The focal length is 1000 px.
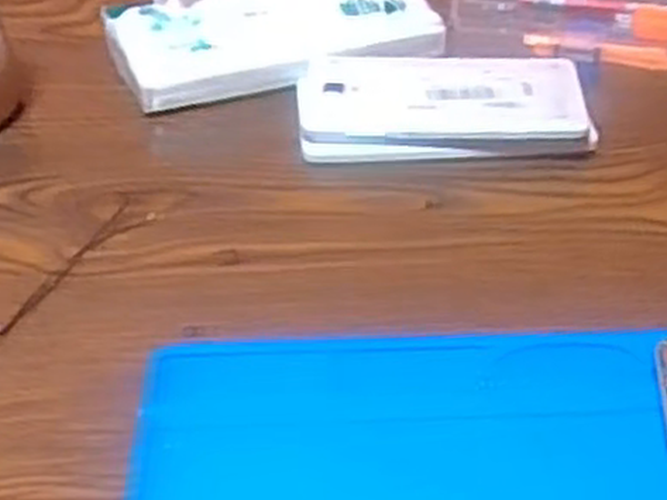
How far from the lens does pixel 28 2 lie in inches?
25.13

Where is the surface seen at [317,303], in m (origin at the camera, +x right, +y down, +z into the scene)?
(-0.006, 0.022, 0.419)

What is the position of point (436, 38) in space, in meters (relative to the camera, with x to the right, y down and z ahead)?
(0.060, -0.122, 0.574)

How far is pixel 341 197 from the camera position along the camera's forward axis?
0.48 meters

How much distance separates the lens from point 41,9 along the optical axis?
63.3cm

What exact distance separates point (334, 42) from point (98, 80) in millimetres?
131

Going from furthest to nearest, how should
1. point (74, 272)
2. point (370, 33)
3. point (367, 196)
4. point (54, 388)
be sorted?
point (370, 33), point (367, 196), point (74, 272), point (54, 388)

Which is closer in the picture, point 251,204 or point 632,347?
point 632,347

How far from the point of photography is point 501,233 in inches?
17.80

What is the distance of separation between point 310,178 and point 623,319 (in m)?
0.17

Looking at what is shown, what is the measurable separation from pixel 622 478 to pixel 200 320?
0.18 metres

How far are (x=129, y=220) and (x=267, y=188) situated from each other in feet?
0.22

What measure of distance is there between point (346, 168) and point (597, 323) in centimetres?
15.8

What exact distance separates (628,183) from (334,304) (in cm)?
17.1

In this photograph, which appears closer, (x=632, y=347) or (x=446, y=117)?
(x=632, y=347)

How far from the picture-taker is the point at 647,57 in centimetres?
56.6

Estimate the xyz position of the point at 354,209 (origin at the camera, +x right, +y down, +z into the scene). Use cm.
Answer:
(1.0, -1.9, 47.0)

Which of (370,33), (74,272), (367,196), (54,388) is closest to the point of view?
(54,388)

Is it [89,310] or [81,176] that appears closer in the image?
[89,310]

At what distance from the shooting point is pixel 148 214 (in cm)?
46.6

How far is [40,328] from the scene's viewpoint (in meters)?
0.41

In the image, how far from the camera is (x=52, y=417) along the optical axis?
37.4cm

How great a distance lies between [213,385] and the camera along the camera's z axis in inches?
14.86
